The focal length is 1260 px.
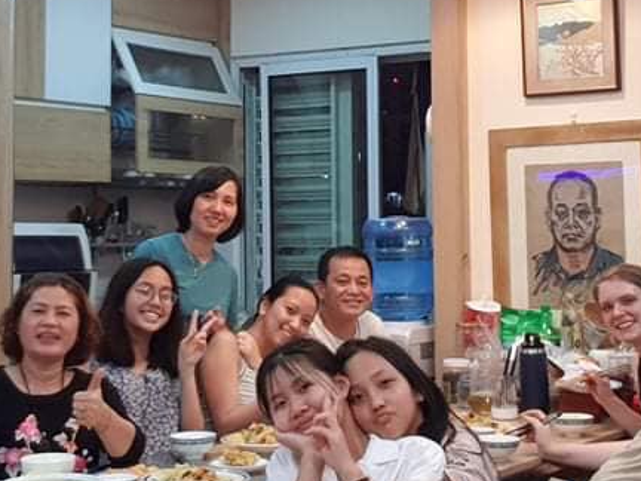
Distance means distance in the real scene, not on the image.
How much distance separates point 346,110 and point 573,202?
6.29ft

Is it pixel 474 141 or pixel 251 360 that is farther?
pixel 474 141

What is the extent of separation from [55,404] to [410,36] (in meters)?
3.50

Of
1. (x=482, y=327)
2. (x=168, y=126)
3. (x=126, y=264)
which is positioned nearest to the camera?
(x=126, y=264)

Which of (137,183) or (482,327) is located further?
(137,183)

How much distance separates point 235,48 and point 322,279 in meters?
2.58

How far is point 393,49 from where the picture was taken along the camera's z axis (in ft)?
19.8

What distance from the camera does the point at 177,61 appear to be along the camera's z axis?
603 cm

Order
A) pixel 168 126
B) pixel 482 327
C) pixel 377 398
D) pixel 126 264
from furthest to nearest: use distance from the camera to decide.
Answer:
1. pixel 168 126
2. pixel 482 327
3. pixel 126 264
4. pixel 377 398

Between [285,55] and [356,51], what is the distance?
373mm

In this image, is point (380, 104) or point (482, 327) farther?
point (380, 104)

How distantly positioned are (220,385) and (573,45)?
6.36ft

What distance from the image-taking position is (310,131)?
6324 mm

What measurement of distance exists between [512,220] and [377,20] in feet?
5.71

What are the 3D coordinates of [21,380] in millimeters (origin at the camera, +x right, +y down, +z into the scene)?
(-694, 325, 2921)

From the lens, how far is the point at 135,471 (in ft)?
9.33

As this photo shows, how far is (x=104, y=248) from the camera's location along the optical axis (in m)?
5.86

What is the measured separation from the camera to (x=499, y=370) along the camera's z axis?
13.9 ft

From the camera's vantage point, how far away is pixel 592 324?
14.8ft

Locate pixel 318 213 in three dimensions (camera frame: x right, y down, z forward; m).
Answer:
(-0.01, -0.14, 6.28)

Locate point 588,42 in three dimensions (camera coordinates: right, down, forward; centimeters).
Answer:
(95, -70, 450)

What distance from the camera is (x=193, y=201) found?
154 inches

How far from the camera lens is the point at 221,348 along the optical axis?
3422 mm
